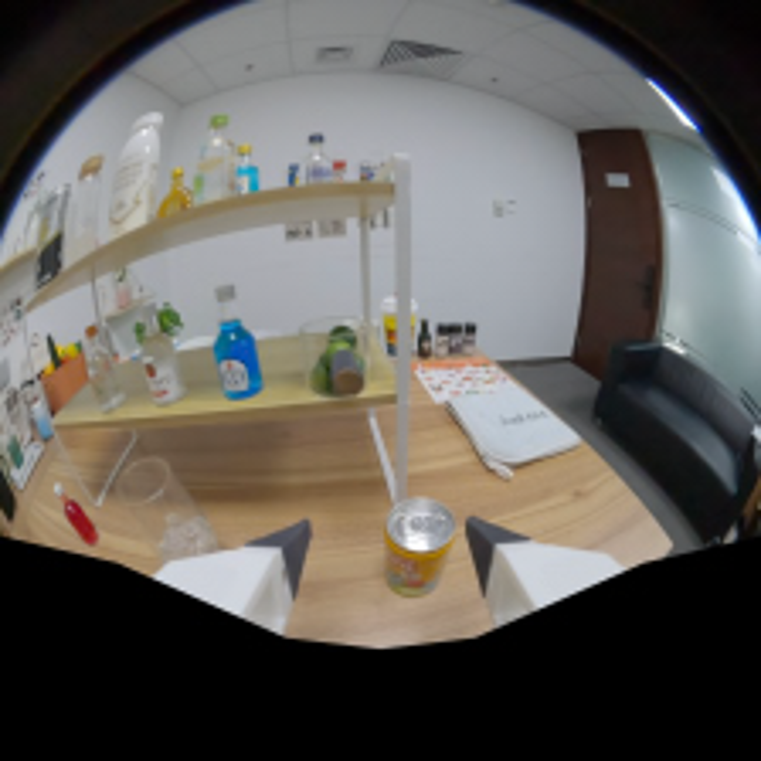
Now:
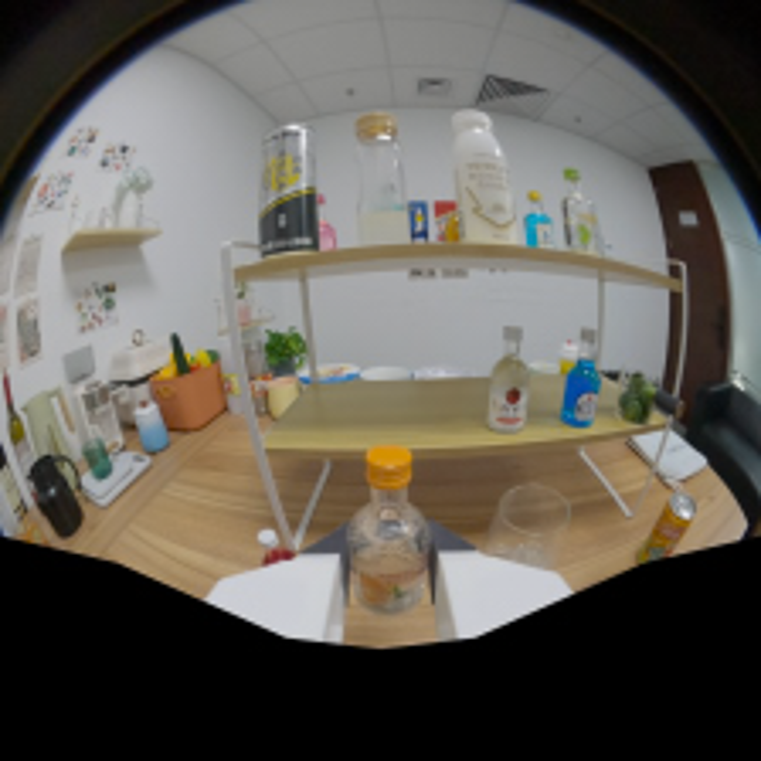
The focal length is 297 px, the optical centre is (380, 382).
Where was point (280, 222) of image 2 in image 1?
[38, 268]
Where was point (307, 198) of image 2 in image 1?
[51, 244]
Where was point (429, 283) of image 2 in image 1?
[306, 243]
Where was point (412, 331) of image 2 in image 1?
[291, 292]
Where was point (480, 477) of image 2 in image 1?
[245, 445]
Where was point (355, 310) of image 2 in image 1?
[234, 277]
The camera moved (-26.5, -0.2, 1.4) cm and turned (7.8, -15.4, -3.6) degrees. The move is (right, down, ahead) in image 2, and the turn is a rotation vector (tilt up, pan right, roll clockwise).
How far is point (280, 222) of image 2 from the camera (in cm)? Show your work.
Match in image 1: (38, 268)
Lens distortion: too large to triangulate
Depth ≈ 21.1 cm
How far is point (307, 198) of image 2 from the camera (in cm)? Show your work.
Match in image 1: (51, 244)
Lens distortion: too large to triangulate
Depth ≈ 21.5 cm
